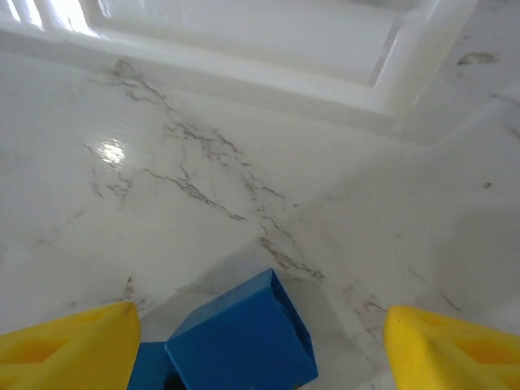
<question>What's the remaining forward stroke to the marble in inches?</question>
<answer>2.0 inches</answer>
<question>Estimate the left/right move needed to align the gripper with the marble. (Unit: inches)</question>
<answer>left by 1.8 inches</answer>
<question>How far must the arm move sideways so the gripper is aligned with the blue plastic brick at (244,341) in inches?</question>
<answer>left by 0.2 inches</answer>
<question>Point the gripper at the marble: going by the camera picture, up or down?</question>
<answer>up</answer>
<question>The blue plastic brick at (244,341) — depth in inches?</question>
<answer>3.9 inches</answer>
